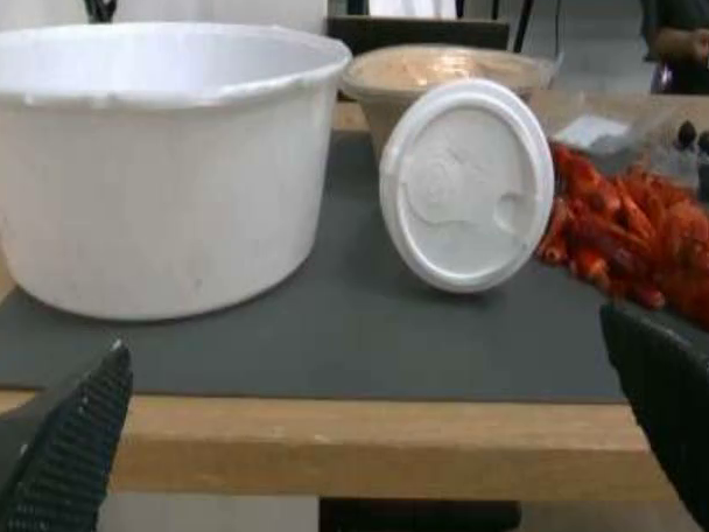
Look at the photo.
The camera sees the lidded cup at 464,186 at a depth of 0.30m.
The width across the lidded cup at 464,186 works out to 0.09m.
